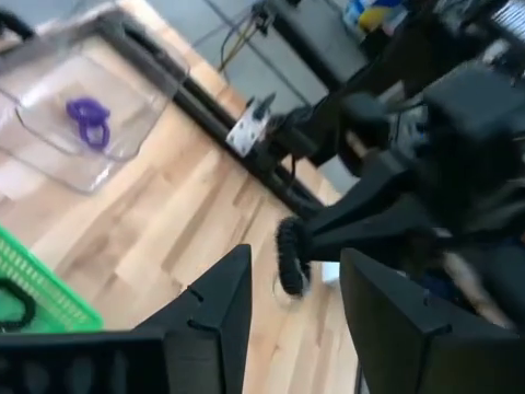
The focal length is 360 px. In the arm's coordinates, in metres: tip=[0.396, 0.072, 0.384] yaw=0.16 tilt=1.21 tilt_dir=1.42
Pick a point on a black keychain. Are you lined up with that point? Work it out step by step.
Black keychain: pixel (291, 257)
Going straight down, the gripper lands: below the picture
Gap right in the picture ≈ 0.044 m
Gap up in the picture ≈ 0.048 m
Picture right, in the arm's axes = (cos(yaw), sin(yaw)) = (cos(0.16), sin(0.16)) = (0.987, 0.159)
Picture up, in the arm's axes = (-sin(yaw), cos(yaw)) = (-0.159, 0.987)
Move = gap right × picture right + gap up × picture up = 0.044 × (0.987, 0.159) + 0.048 × (-0.159, 0.987) = (0.036, 0.054) m
Goal = tip + move = (0.396, 0.072) + (0.036, 0.054) = (0.432, 0.126) m
Distance to move = √(0.036² + 0.054²) = 0.065 m
Lined up (within 0.02 m)? 0.065 ≥ 0.02, so no
